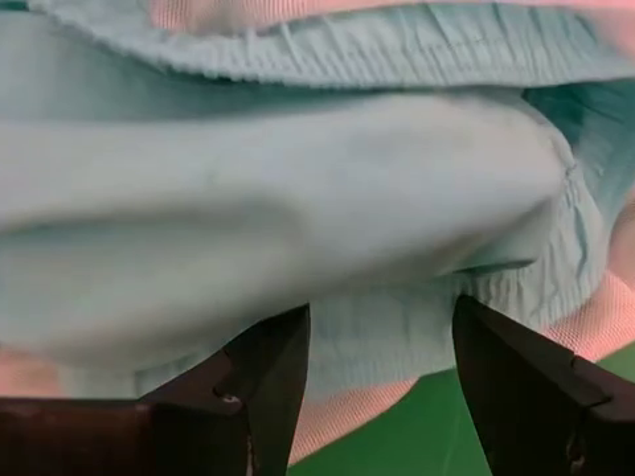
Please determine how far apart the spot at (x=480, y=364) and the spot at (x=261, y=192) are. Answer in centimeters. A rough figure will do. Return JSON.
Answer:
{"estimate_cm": 6}
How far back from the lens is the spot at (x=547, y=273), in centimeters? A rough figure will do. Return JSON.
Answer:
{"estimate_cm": 10}
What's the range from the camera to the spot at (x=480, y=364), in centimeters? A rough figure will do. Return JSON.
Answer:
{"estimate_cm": 9}
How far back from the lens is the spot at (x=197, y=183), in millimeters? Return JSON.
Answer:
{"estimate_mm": 83}
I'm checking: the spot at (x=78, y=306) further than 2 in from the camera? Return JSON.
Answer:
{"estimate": true}
